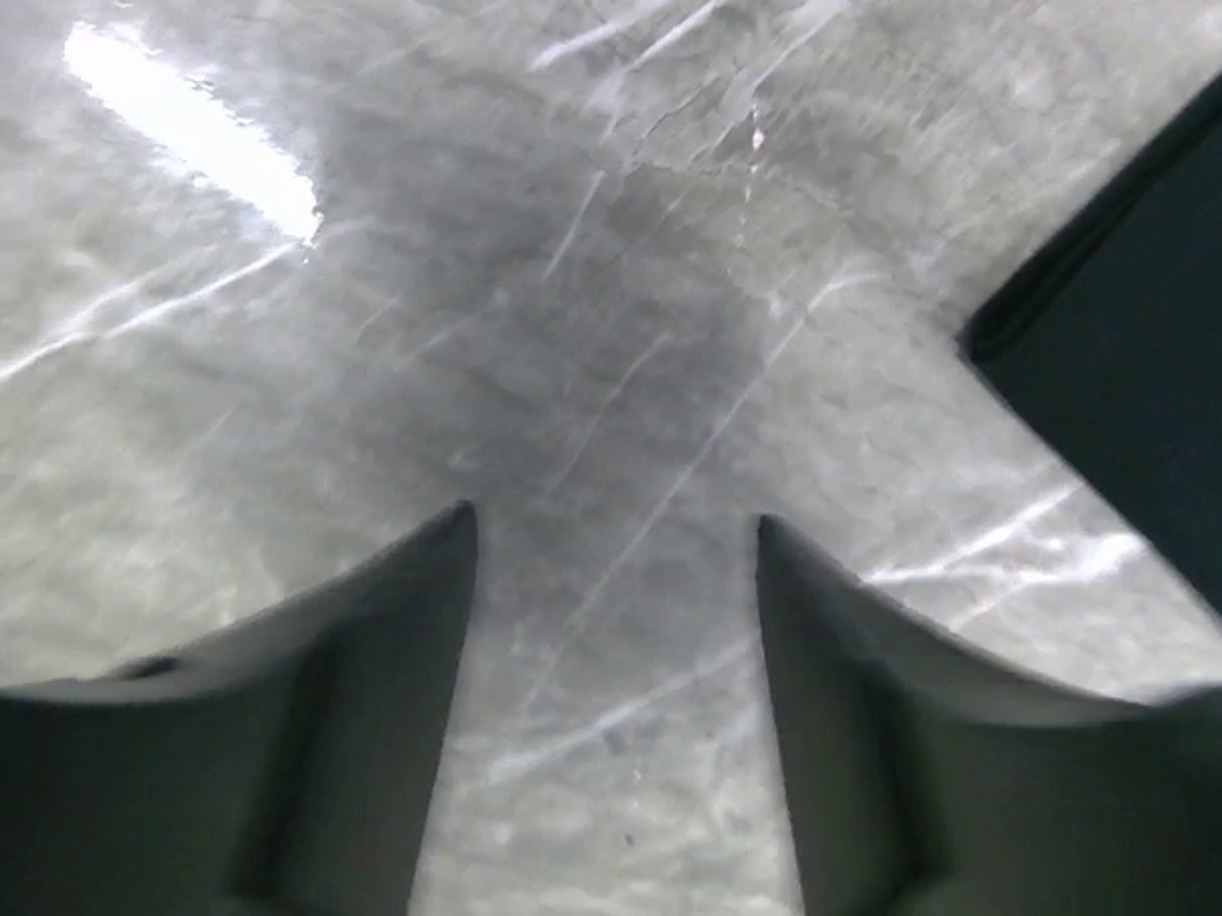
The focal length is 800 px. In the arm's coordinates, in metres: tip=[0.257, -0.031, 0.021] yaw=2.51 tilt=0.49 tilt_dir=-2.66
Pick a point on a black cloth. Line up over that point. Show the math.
Black cloth: pixel (1141, 339)
Going straight down, the gripper lands at: (599, 488)
Gap right in the image ~ 0.118 m
Gap up in the image ~ 0.027 m
Image right, in the arm's axes = (cos(yaw), sin(yaw)) = (cos(2.51), sin(2.51)) = (-0.807, 0.590)
Image up, in the arm's axes = (-sin(yaw), cos(yaw)) = (-0.590, -0.807)
Move = gap right * image right + gap up * image up = 0.118 * (-0.807, 0.590) + 0.027 * (-0.590, -0.807) = (-0.111, 0.048) m
Target = tip + move = (0.257, -0.031) + (-0.111, 0.048) = (0.146, 0.017) m
Length of the move = sqrt((-0.111)**2 + 0.048**2) = 0.121 m
Lined up before moving (within 0.02 m)? 0.121 >= 0.02, so no
